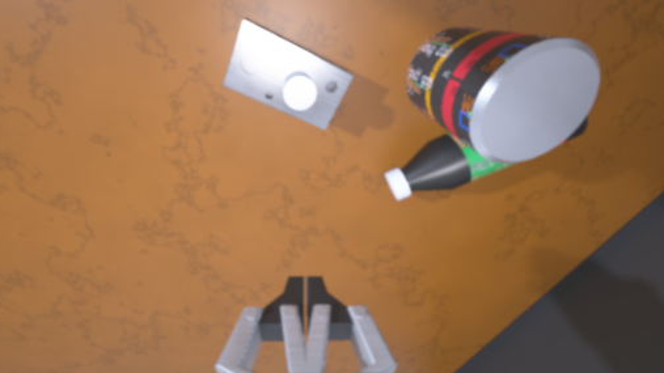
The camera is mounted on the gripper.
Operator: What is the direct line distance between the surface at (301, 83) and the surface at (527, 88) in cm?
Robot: 13.5
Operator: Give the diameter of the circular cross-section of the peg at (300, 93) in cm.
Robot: 2.3
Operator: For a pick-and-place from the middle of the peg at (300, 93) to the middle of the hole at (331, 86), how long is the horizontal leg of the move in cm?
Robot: 2.7
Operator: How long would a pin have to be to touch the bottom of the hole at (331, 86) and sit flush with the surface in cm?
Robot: 1.4
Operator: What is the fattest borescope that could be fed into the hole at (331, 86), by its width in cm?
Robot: 1.0
